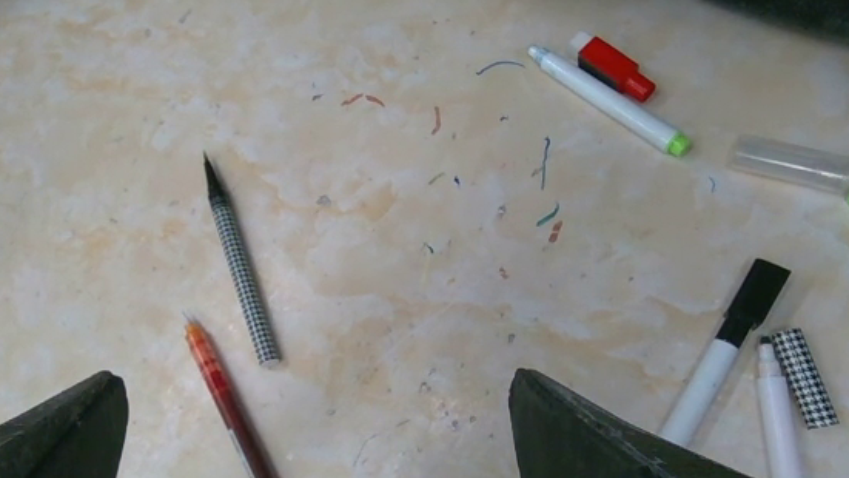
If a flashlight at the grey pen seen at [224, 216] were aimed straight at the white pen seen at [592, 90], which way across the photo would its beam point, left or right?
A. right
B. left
A. right
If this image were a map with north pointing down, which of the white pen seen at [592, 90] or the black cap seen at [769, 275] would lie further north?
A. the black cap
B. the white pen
A. the black cap
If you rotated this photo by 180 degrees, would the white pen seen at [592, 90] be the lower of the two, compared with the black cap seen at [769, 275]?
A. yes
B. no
A. yes
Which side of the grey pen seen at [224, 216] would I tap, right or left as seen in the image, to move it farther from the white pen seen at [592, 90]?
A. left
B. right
B. right
